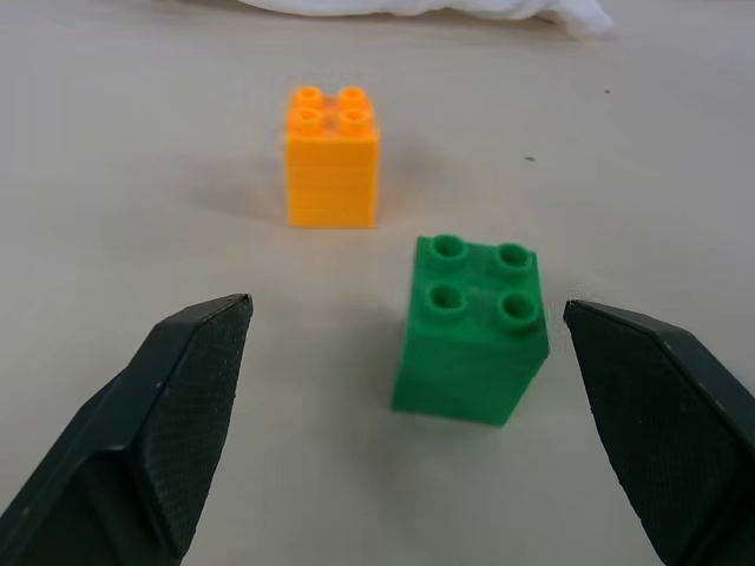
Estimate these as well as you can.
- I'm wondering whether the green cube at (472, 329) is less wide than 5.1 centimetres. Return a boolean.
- True
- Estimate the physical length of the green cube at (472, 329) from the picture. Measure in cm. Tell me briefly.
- Estimated 4.6 centimetres.
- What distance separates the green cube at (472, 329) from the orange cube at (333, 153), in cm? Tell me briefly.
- Around 8.6 centimetres.
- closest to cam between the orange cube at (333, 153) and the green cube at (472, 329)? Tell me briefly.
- It looks like the green cube is nearer.
